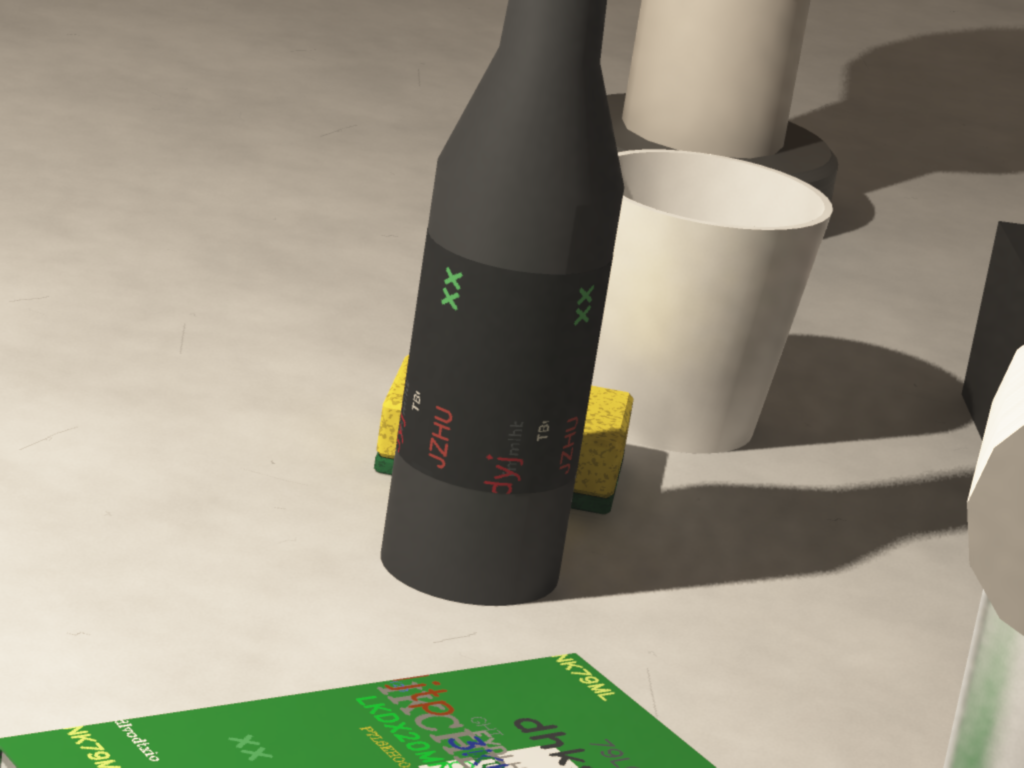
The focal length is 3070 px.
[INFO] range offset the cup at (704, 293) behind the spot at pixel (555, 694): 19.5 cm
[INFO] range offset the spot at pixel (140, 111) behind the spot at pixel (1012, 741): 69.8 cm
[INFO] the spot at pixel (971, 591) / the cup at (704, 293) distance: 14.6 cm
[INFO] the spot at pixel (751, 436) z distance from camera: 116.6 cm
[INFO] the spot at pixel (699, 589) range from camera: 103.1 cm
[INFO] straight-line distance the spot at pixel (140, 111) to the spot at pixel (1012, 741): 79.0 cm
[INFO] distance from the spot at pixel (555, 694) to the spot at pixel (699, 589): 12.7 cm
[INFO] the spot at pixel (969, 572) distance to camera: 107.9 cm
